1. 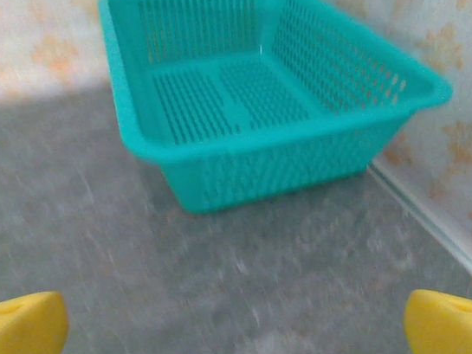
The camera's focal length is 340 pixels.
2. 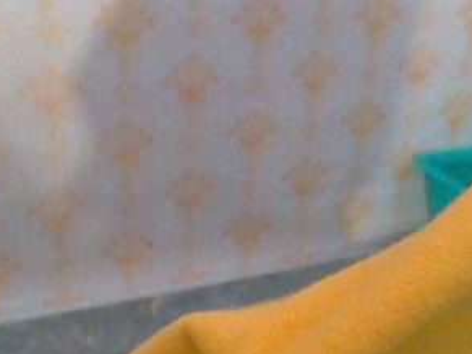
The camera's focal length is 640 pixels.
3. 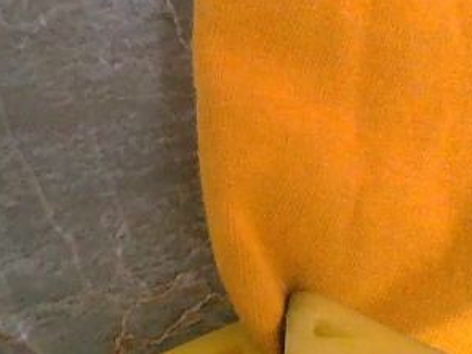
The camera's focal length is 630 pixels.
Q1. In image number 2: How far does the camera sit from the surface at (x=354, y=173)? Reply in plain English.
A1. The surface at (x=354, y=173) sits about 30.7 inches away.

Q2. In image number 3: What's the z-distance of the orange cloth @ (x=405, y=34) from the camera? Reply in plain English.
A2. About 4.1 inches.

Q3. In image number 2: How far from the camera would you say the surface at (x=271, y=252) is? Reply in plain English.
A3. Its depth is about 30.7 inches.

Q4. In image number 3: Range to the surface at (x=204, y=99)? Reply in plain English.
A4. 3.5 inches or so.

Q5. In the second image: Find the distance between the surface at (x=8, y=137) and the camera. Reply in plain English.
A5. That's 23.8 inches.

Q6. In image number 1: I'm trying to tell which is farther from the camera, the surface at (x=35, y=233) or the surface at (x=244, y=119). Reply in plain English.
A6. That's the surface at (x=244, y=119).

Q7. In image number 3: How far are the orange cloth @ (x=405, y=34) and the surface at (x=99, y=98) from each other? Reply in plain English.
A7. Around 2.1 inches, point to point.

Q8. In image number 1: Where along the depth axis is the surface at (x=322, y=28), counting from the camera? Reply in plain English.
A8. Roughly 15.7 inches from the viewpoint.

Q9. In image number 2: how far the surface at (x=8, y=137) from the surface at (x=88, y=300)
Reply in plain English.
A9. Approximately 7.6 inches.

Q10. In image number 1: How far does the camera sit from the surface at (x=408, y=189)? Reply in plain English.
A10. It's about 13.3 inches away.

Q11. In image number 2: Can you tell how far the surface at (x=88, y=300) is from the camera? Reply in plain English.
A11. Looks like 26.6 inches.

